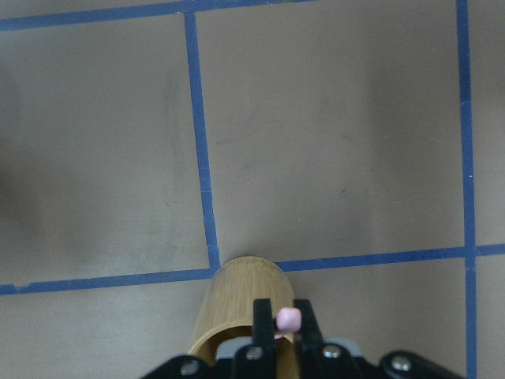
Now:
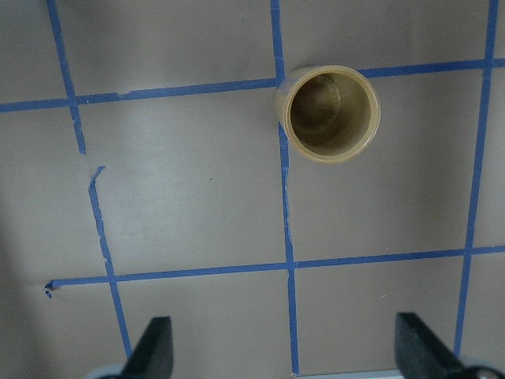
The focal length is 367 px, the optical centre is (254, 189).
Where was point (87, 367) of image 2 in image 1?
out of view
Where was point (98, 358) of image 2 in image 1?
out of view
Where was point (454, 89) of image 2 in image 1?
[430, 281]
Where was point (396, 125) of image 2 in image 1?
[362, 323]
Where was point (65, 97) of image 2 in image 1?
out of view
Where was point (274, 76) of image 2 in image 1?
[207, 266]
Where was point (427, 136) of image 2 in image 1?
[402, 337]
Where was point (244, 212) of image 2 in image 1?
out of view
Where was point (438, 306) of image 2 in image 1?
out of view
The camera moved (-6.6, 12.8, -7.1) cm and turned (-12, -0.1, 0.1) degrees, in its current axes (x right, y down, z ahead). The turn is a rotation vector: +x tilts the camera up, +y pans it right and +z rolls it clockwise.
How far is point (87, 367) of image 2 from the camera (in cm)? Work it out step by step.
Match in image 1: out of view, so can't triangulate
Estimated depth: about 55.4 cm
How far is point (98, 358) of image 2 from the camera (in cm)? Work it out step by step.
Match in image 1: out of view, so can't triangulate
Estimated depth: about 54.8 cm
